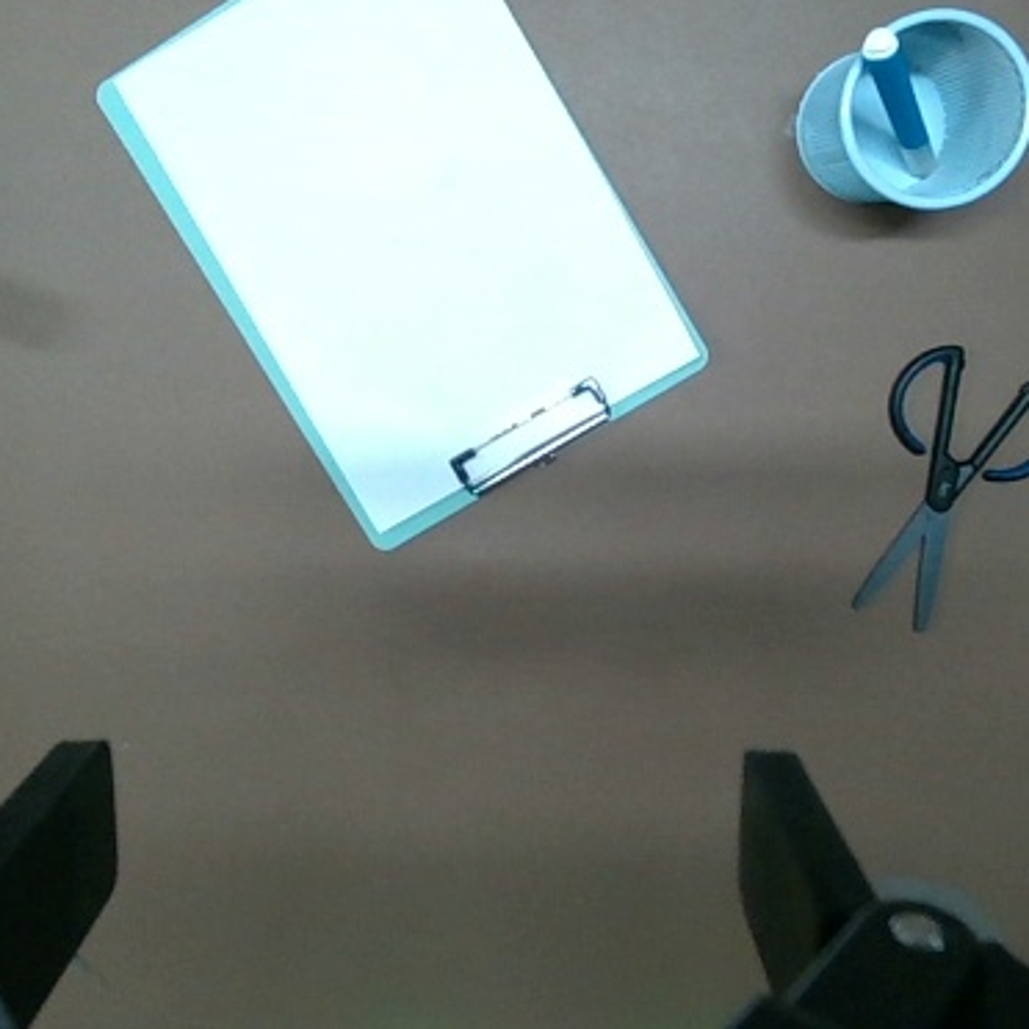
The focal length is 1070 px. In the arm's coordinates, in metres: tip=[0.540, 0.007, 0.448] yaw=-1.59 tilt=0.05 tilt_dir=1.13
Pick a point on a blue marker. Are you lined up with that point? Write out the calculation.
Blue marker: pixel (900, 103)
Going straight down, the gripper lands at: (519, 417)
Gap right in the picture ≈ 0.186 m
Gap up in the picture ≈ 0.160 m
Picture right, in the arm's axes = (cos(yaw), sin(yaw)) = (cos(-1.59), sin(-1.59)) = (-0.019, -1.000)
Picture up, in the arm's axes = (-sin(yaw), cos(yaw)) = (1.000, -0.019)
Move = gap right × picture right + gap up × picture up = 0.186 × (-0.019, -1.000) + 0.160 × (1.000, -0.019) = (0.156, -0.189) m
Goal = tip + move = (0.540, 0.007) + (0.156, -0.189) = (0.696, -0.182) m
Distance to move = √(0.156² + (-0.189)²) = 0.245 m
Lined up (within 0.02 m)? 0.245 ≥ 0.02, so no
